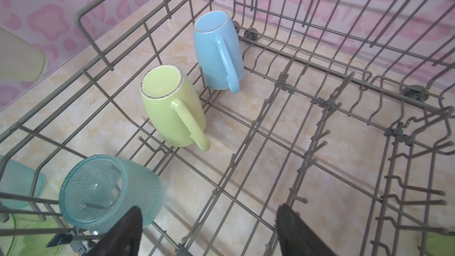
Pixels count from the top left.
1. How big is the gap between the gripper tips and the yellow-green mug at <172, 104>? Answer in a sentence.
I estimate 14.2 centimeters.
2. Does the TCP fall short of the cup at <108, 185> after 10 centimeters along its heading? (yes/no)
No.
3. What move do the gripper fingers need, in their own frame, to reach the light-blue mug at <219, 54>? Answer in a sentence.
Head 2.0 centimeters right, 4.5 centimeters up and 22.4 centimeters forward.
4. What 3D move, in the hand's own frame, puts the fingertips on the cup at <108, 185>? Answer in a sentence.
In gripper coordinates, the offset from the fingertips to the cup at <108, 185> is 10.1 centimeters left, 5.1 centimeters down and 6.9 centimeters forward.
